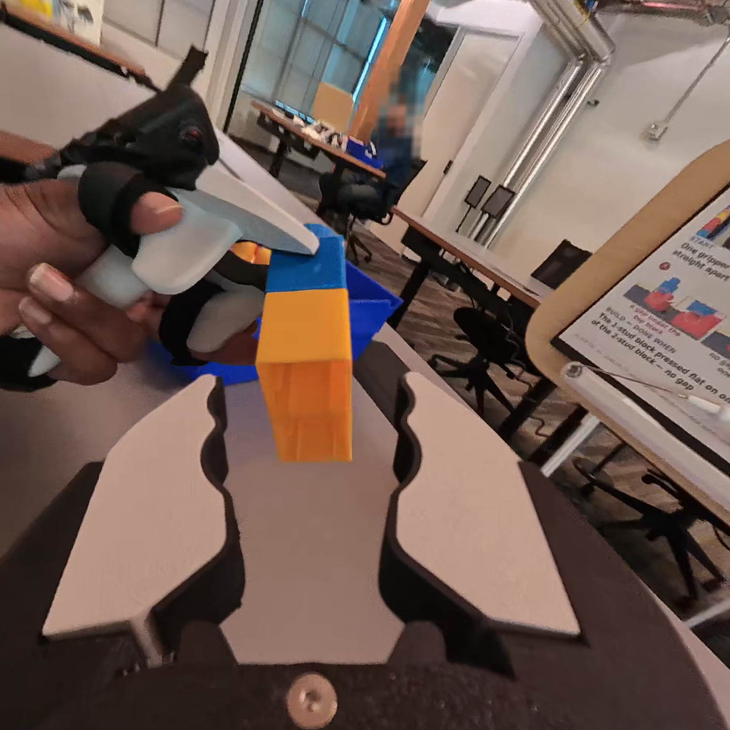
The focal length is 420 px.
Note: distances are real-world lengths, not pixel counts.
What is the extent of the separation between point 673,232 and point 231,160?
108.5 cm

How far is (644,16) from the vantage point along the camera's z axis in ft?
15.029

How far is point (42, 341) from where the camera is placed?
167 mm

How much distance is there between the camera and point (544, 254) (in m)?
5.033

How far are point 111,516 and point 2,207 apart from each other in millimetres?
166

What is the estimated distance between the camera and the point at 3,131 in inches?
19.91

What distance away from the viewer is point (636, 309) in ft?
1.203

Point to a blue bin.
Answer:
[358, 316]

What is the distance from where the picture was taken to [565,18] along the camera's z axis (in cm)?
430.1

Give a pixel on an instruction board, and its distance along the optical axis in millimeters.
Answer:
[700,316], 343 millimeters

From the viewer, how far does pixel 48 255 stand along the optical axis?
17.5 cm

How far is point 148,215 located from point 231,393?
0.252 m

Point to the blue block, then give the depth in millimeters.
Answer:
(306,265), 172 millimeters

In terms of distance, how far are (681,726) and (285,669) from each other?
4.8 centimetres

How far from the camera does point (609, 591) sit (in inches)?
2.69

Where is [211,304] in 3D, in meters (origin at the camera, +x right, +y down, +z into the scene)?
(-0.083, -0.030, 0.215)

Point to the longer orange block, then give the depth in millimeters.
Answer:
[306,365], 136 millimeters

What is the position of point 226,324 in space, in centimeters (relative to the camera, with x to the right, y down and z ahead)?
(-7.3, -1.9, 20.8)
